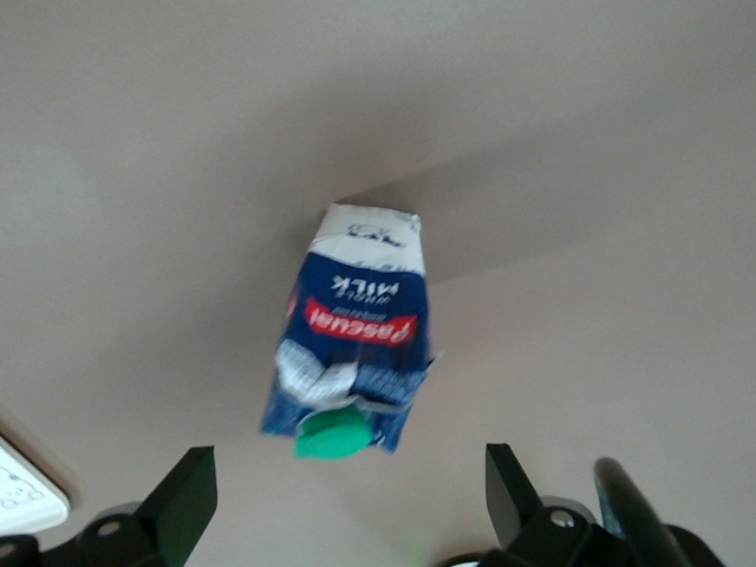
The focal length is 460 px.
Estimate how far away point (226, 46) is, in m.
0.31
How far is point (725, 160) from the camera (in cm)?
34.0
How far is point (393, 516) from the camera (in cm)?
54.9
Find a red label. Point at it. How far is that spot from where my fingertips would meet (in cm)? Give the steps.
Where the fingertips would meet: pixel (350, 451), depth ~ 16.4 cm
Red label: pixel (395, 331), depth ~ 22.1 cm
Forward = object depth - fingertip depth = 22.1 - 16.4 = 5.7 cm
Right of the fingertips ~ 1.8 cm
Down from the fingertips ~ -3.8 cm
Distance = sqrt(forward**2 + right**2 + down**2) = sqrt(5.7**2 + 1.8**2 + (-3.8)**2) = 7.1 cm
